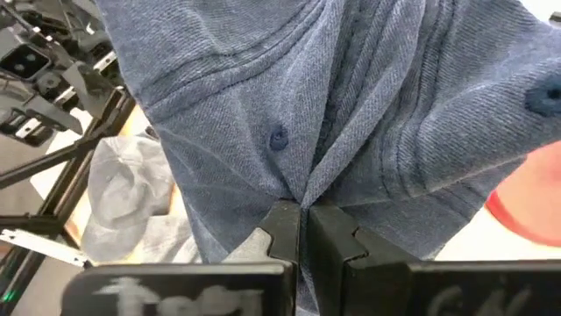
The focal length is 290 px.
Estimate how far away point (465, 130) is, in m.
0.093
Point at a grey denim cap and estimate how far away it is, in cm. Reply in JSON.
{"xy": [131, 179], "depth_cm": 50.2}
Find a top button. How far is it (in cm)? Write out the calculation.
Pixel: (279, 135)
Endpoints: (278, 125), (278, 150)
Span in the image = 150 - 125 = 25 px
Actual span ≈ 1.0 cm
Depth = focal length × actual span / span in the image = 290 × 1.0 / 25 = 11.6 cm
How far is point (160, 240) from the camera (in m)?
0.487
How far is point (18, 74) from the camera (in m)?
0.345
